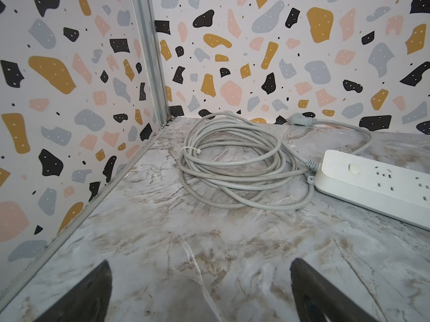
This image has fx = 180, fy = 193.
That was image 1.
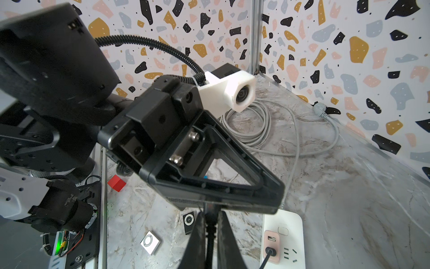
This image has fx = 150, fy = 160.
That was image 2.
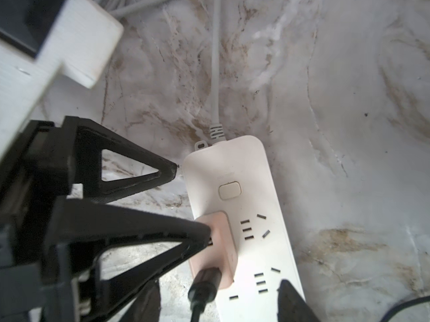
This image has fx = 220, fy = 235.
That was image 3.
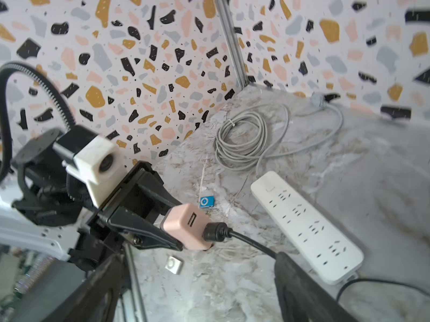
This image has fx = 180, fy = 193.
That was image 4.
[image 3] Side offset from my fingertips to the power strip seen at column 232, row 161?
1.0 cm to the right
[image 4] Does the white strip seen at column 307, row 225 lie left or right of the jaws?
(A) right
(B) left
A
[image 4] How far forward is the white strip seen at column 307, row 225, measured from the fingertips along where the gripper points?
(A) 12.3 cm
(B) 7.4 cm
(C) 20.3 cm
C
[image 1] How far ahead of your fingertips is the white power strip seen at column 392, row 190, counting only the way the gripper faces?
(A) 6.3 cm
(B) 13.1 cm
B
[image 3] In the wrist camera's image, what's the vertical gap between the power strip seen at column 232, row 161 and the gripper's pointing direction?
0.8 cm up
